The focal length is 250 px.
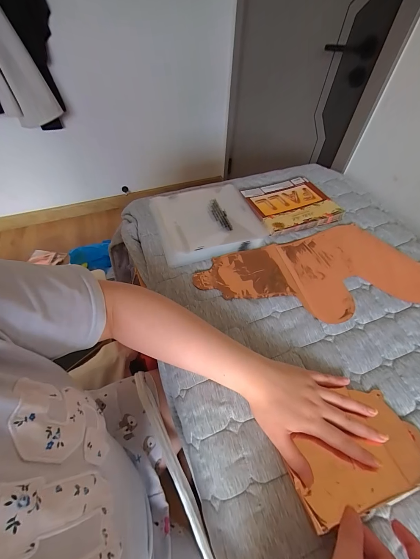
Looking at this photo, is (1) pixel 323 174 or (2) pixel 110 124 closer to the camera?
(1) pixel 323 174

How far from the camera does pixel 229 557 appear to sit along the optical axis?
0.274 metres

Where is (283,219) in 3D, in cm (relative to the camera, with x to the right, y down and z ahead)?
(16.8, -13.7, 56.2)

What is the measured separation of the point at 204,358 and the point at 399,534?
0.256m

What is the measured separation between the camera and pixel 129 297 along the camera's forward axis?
36.0 cm

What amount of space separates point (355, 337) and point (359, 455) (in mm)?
172

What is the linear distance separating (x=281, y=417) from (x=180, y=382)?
0.498 ft

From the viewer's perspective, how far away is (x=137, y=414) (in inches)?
19.90

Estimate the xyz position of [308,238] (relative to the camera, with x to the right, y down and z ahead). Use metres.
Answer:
(0.216, -0.090, 0.539)

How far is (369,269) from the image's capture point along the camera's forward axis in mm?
496

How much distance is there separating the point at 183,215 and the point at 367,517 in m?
0.559

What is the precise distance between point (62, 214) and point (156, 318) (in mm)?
1493

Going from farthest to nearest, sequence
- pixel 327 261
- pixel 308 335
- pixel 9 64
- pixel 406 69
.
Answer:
pixel 9 64, pixel 406 69, pixel 327 261, pixel 308 335

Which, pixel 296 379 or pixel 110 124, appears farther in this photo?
pixel 110 124

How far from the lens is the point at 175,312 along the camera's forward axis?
1.173 ft

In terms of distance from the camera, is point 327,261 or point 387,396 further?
point 327,261

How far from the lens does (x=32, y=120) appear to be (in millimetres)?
1003

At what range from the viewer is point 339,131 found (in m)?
0.925

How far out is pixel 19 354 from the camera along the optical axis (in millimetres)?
242

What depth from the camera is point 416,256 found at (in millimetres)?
510

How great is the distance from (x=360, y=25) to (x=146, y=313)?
1.070m

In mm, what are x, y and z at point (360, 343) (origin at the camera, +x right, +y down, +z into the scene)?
(243, 104, 397)

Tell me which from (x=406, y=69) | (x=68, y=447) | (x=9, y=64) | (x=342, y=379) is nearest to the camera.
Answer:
(x=68, y=447)
